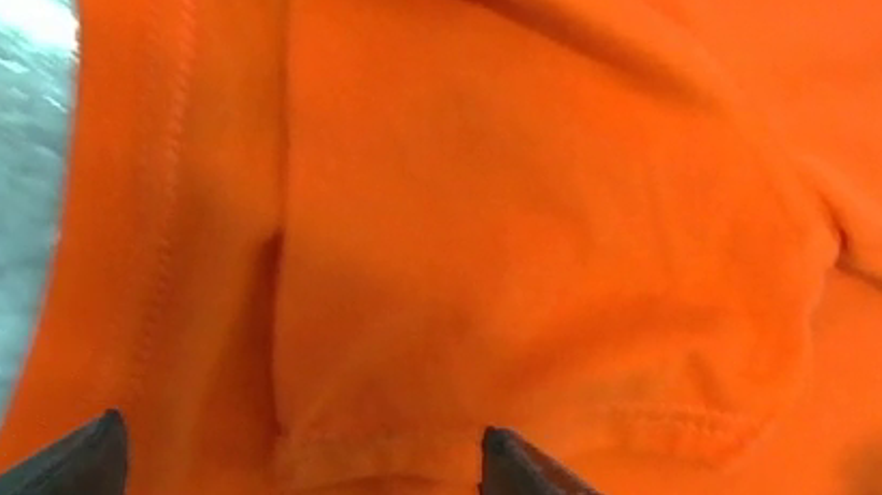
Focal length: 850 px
**how far r the fingers from the orange cloth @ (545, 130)
[1] 4.8 inches
[2] 9.5 inches**
[1] 4.8 inches

